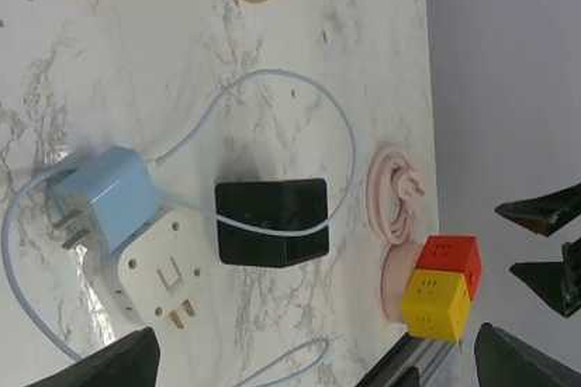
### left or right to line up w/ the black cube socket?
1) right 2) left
2)

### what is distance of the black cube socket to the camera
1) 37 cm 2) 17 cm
1)

